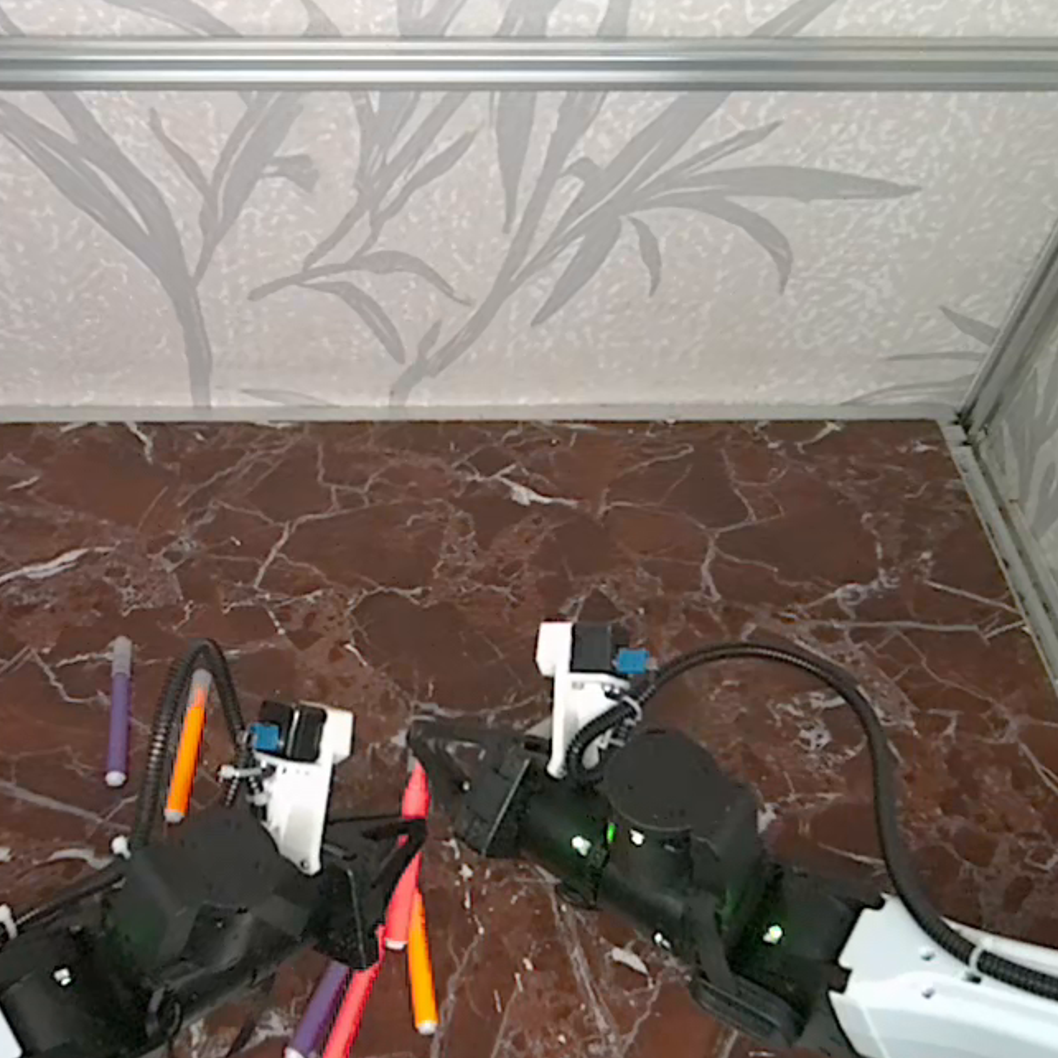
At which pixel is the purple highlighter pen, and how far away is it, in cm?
(117, 760), 97.7 cm
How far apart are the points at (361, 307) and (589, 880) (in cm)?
66.8
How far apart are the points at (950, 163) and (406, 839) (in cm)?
78.2
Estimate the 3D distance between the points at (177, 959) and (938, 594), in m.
0.82
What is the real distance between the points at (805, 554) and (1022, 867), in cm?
32.4
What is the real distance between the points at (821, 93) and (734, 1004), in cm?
76.1
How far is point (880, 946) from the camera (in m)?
0.57
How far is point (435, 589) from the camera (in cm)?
110.3
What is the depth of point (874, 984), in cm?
55.5
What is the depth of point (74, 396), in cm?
127.0
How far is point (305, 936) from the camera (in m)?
0.67
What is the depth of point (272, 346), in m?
1.22
